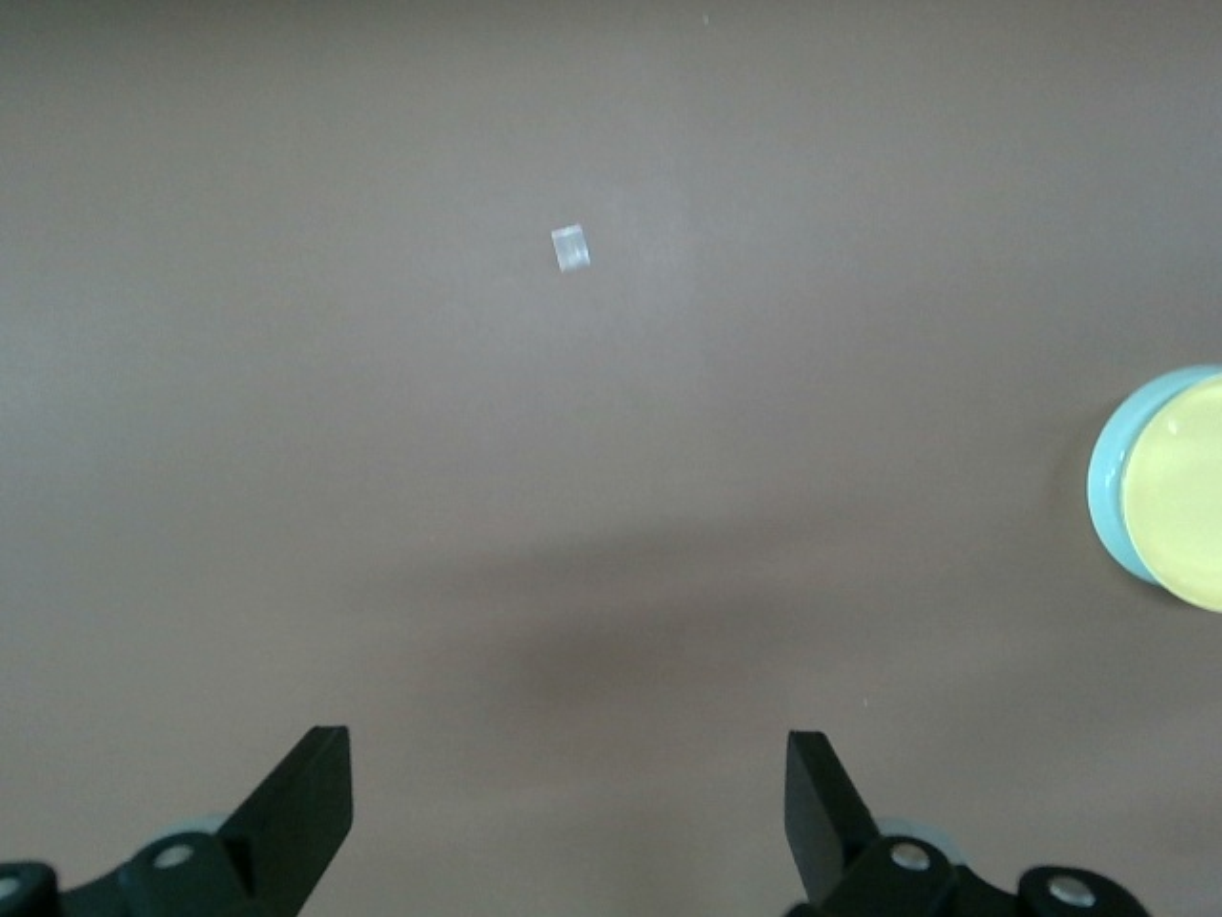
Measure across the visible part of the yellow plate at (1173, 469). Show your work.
True size ~ 15.0 cm
Edges: (1172, 400), (1172, 591)
Size in pixels = 591 - 400 = 191 px
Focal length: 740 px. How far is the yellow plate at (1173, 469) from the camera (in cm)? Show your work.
Distance = focal length * true size / size in pixels = 740 * 15.0 / 191 = 58.1 cm
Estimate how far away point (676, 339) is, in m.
0.577
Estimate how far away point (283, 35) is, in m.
0.548
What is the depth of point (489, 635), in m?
0.608
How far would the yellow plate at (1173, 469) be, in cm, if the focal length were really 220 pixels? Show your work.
Distance = focal length * true size / size in pixels = 220 * 15.0 / 191 = 17.3 cm
